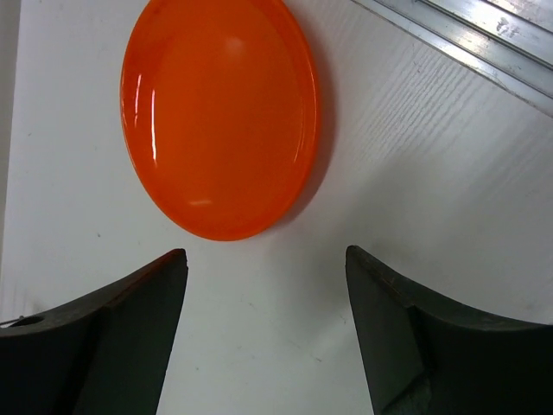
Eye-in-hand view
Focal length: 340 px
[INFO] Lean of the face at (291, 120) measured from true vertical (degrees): 79
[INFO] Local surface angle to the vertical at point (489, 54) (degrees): 83
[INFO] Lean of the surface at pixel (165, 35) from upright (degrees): 73
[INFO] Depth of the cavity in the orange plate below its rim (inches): 0.4
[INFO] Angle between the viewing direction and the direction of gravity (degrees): 34
